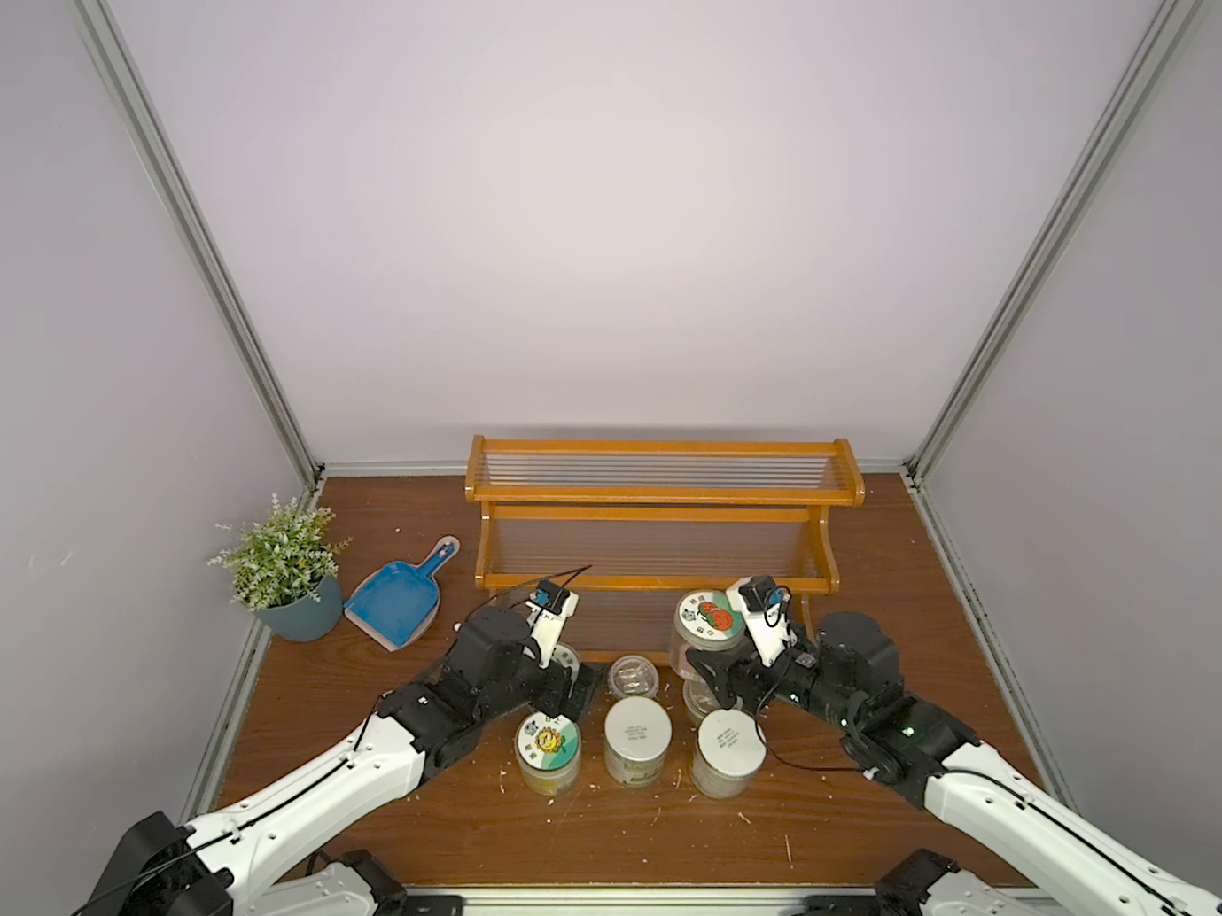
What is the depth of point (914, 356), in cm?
107.0
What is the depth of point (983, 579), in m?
1.100
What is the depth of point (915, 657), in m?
0.996
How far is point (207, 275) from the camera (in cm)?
93.7
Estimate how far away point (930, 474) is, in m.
1.248
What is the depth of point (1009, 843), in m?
0.497
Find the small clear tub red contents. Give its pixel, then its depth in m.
(631, 675), 0.894 m
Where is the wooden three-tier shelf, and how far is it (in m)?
(597, 520), 0.959 m
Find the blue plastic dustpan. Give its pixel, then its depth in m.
(395, 602), 1.048 m
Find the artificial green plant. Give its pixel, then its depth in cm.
(281, 556), 89.0 cm
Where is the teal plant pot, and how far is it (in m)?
(310, 617), 0.915 m
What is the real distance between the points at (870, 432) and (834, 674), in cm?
73.4
